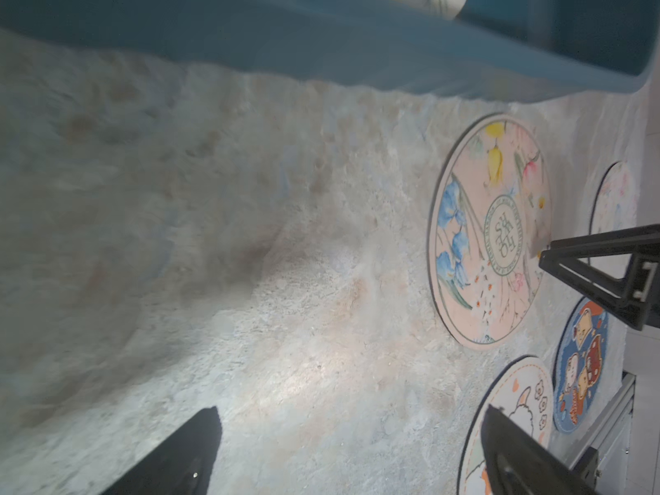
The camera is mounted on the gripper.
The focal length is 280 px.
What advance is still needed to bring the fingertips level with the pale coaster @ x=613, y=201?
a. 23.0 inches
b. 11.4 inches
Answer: b.
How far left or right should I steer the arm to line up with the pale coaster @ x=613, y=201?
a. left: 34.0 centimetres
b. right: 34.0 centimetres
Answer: b.
